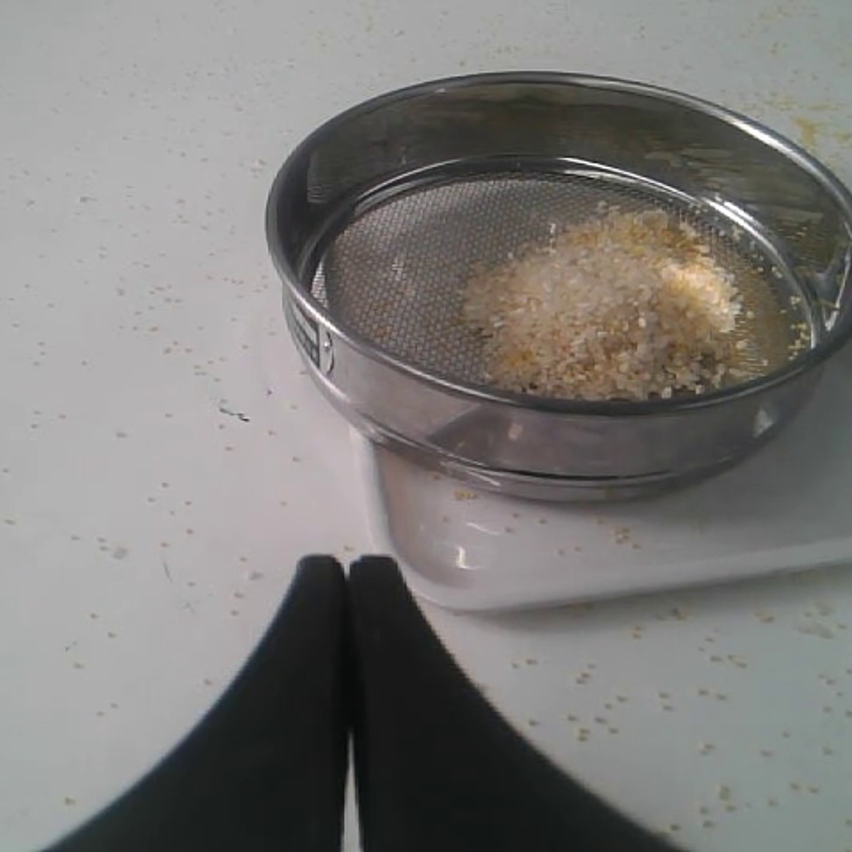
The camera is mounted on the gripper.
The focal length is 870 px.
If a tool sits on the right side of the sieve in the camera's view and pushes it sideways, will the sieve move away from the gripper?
no
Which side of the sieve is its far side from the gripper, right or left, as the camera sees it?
right
